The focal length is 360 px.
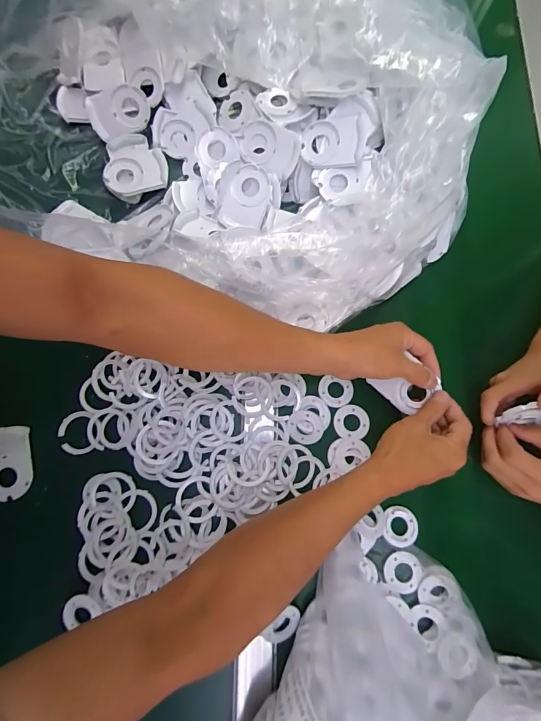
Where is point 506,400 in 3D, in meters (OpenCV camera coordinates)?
(0.266, 0.045, 0.410)

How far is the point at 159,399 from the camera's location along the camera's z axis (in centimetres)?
45.0

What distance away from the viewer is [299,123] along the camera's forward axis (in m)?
0.481

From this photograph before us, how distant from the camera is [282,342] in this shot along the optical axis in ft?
1.202

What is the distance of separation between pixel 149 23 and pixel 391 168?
1.287 ft

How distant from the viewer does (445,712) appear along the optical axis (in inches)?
14.89

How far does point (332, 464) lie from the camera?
1.442 feet

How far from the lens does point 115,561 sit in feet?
1.319

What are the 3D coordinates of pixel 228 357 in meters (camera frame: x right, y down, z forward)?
(-0.041, -0.003, 0.353)

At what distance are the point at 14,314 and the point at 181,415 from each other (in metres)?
0.218

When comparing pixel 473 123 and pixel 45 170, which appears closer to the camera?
pixel 473 123

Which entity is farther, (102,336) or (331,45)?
(331,45)

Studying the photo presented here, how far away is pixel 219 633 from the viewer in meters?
0.291

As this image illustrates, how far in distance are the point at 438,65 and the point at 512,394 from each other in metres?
0.370

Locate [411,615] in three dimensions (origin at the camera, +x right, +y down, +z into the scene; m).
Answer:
(0.159, 0.286, 0.409)

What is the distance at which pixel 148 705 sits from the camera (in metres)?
0.262

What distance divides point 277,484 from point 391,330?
220mm

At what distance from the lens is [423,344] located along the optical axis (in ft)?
1.363

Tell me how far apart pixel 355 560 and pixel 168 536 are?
0.702 ft

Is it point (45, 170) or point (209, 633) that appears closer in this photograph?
point (209, 633)

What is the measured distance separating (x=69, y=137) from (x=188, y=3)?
0.812 ft

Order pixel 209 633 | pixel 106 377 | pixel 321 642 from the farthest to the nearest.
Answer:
pixel 106 377, pixel 321 642, pixel 209 633

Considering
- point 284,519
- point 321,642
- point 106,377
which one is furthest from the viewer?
point 106,377
